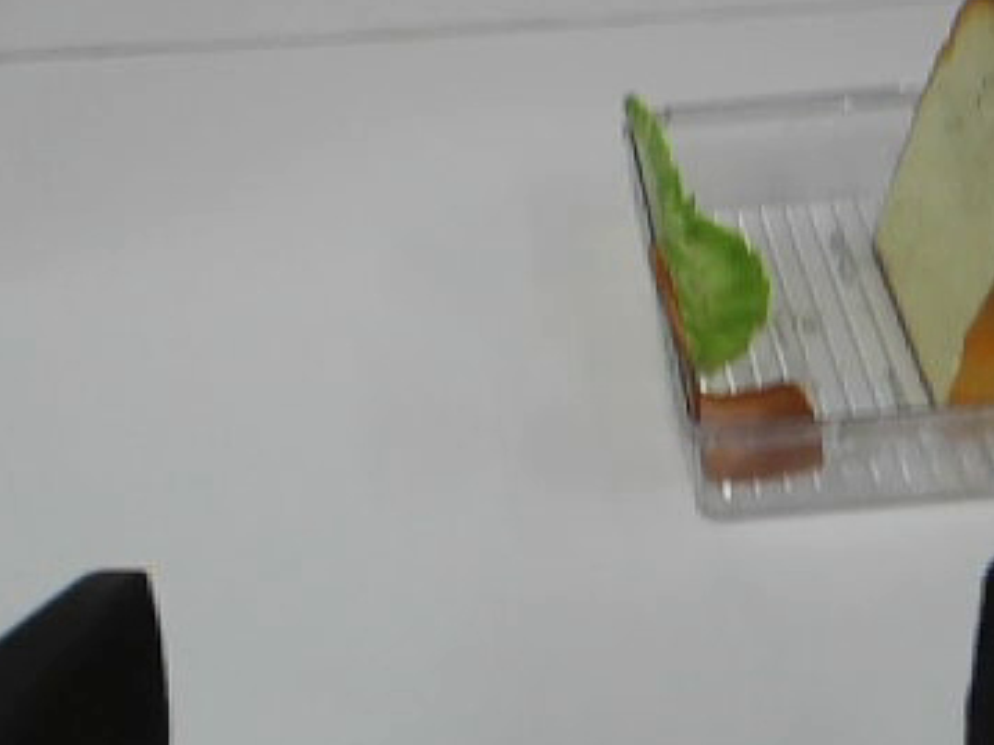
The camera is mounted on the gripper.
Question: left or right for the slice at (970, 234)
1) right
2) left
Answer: 1)

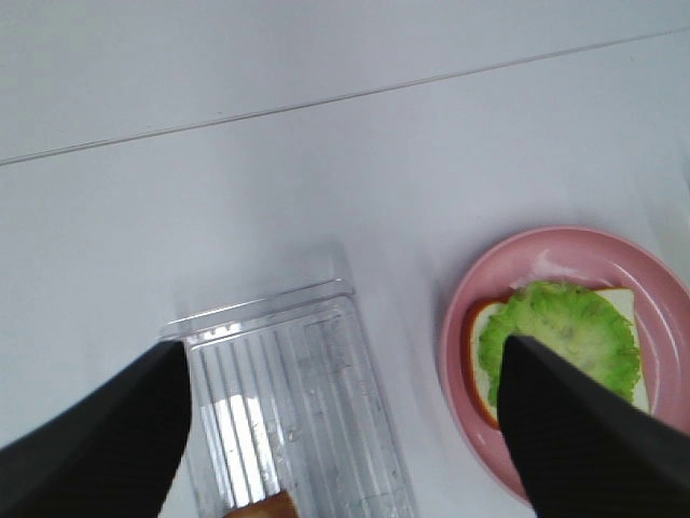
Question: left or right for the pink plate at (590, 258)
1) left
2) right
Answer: 2)

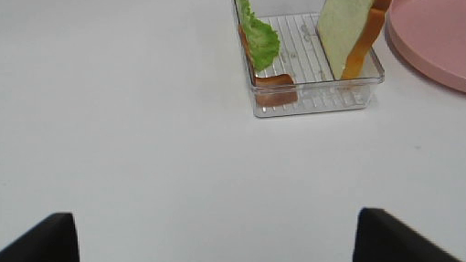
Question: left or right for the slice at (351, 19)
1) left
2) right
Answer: 2)

